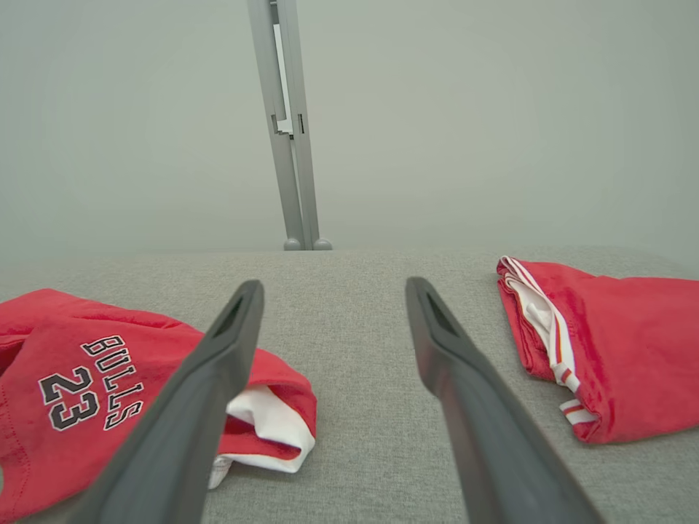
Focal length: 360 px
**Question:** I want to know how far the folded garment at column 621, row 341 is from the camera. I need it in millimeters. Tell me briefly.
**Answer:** The camera sees the folded garment at column 621, row 341 at a depth of 280 mm.

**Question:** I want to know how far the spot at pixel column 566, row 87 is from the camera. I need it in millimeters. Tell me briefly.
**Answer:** The camera sees the spot at pixel column 566, row 87 at a depth of 612 mm.

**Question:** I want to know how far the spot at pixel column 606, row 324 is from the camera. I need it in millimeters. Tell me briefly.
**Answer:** The camera sees the spot at pixel column 606, row 324 at a depth of 294 mm.

